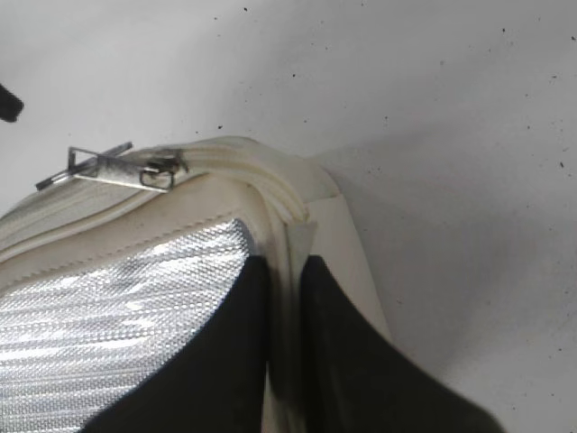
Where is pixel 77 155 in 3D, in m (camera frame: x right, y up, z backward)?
(-0.135, 0.028, -0.283)

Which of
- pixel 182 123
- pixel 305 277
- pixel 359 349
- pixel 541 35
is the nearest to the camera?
pixel 359 349

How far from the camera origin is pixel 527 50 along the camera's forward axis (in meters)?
0.210

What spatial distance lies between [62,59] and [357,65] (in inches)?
7.44

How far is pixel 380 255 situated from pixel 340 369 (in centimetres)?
17.1

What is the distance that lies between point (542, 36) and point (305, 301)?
0.187 m

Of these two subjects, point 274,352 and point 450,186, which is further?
point 450,186

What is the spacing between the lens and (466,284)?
0.224 m

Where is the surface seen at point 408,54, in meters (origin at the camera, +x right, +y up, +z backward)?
(0.060, 0.074, -0.225)

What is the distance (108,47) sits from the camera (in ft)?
0.902

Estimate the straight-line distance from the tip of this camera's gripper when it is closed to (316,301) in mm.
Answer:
30

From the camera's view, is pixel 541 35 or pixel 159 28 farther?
pixel 159 28

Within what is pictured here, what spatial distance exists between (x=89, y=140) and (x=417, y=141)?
0.201m

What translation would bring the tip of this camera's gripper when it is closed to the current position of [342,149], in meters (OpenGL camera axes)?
(0.029, 0.053, -0.117)

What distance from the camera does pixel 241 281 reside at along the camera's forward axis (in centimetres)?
10.2

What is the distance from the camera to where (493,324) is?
222 mm

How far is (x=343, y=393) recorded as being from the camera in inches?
2.47

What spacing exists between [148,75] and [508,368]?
25.5 cm

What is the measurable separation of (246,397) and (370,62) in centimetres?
20.1

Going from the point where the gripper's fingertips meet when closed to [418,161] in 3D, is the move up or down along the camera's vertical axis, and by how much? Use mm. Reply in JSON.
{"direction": "up", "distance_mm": 45}

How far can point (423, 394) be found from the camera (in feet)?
0.205

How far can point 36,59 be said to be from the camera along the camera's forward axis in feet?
0.956

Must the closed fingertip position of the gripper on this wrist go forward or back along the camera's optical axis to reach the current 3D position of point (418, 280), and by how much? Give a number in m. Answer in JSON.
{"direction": "forward", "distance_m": 0.110}

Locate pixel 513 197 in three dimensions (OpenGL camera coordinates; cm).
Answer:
(10.8, 0.1, -21.5)

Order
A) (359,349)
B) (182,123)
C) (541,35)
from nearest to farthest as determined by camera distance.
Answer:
(359,349)
(541,35)
(182,123)

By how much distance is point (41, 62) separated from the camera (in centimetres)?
29.0

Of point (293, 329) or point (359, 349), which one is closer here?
point (359, 349)
